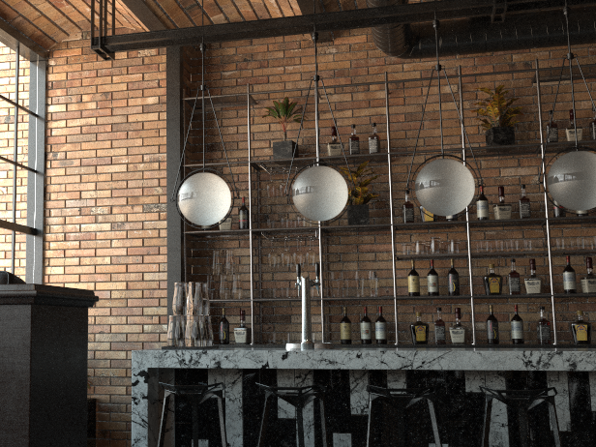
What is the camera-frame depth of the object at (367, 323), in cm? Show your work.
Opposite edges: (365, 307), (367, 344)
Real size across the view ≈ 29.9 cm
Apparent size = √((367 - 365)² + (344 - 307)²) = 37 px
Focal length ≈ 860 px
Depth = focal length × real size / apparent size = 860 × 29.9 / 37 = 695.0 cm
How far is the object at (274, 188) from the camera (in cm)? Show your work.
Opposite edges: (276, 174), (274, 199)
Real size across the view ≈ 21.4 cm
Apparent size = √((276 - 274)² + (199 - 174)²) = 25 px
Depth = focal length × real size / apparent size = 860 × 21.4 / 25 = 736.2 cm
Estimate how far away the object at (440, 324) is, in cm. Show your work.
Opposite edges: (440, 307), (440, 345)
Real size across the view ≈ 29.1 cm
Apparent size = 345 - 307 = 38 px
Depth = focal length × real size / apparent size = 860 × 29.1 / 38 = 658.6 cm
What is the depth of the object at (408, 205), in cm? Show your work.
Opposite edges: (406, 190), (406, 224)
Real size across the view ≈ 27.2 cm
Apparent size = 224 - 190 = 34 px
Depth = focal length × real size / apparent size = 860 × 27.2 / 34 = 688.0 cm
